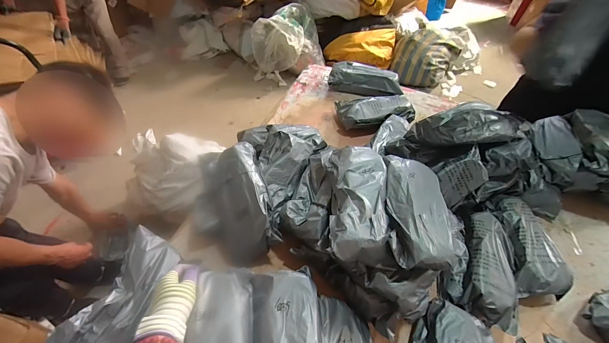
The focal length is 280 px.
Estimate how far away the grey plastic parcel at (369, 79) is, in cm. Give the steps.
Edges: (327, 79), (403, 92)
Real span ~ 30.6 cm
Apparent span = sqrt((403 - 327)**2 + (92 - 79)**2) = 77 px
Depth = focal length * real span / apparent span = 280 * 30.6 / 77 = 111.3 cm
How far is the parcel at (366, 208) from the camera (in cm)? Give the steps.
Edges: (353, 146), (366, 265)
Real span ~ 25.1 cm
Apparent span = sqrt((366 - 353)**2 + (265 - 146)**2) = 120 px
Depth = focal length * real span / apparent span = 280 * 25.1 / 120 = 58.6 cm
